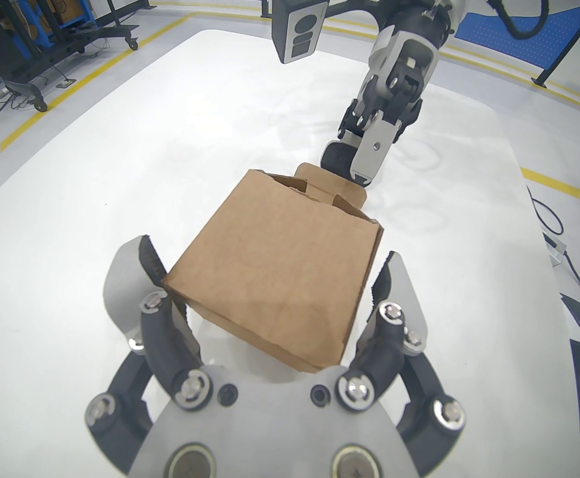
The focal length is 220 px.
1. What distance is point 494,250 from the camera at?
21.5 centimetres.
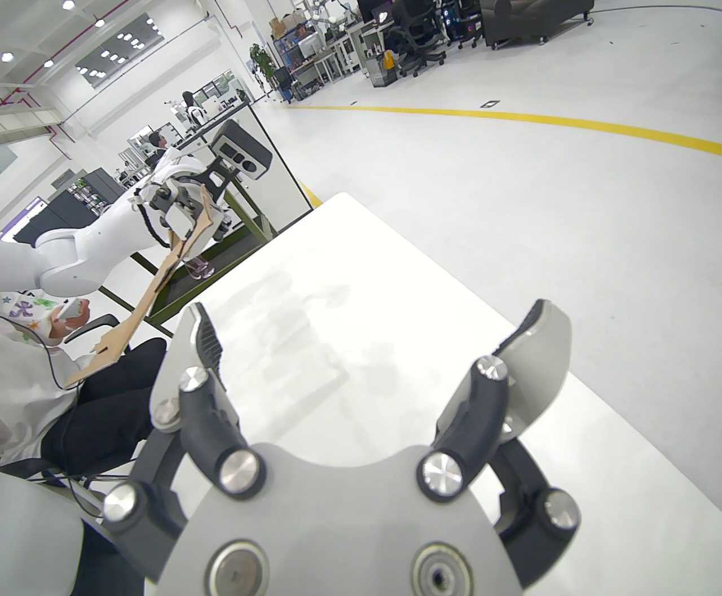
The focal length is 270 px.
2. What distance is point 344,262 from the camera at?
54.4 centimetres.
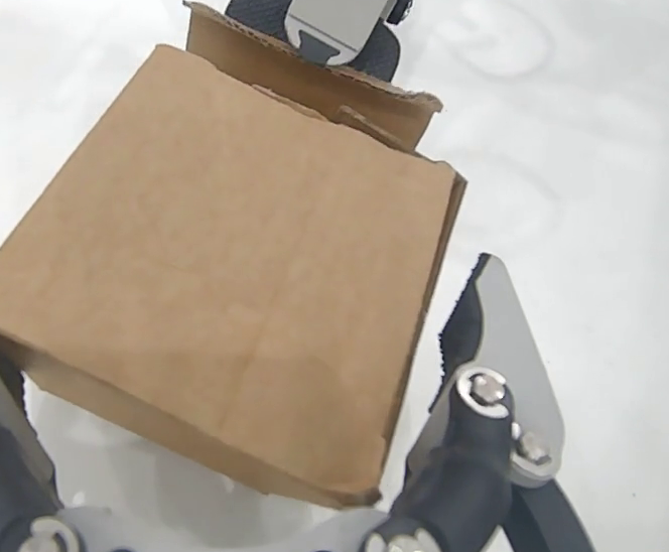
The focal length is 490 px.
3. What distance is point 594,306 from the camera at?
22.2 centimetres.
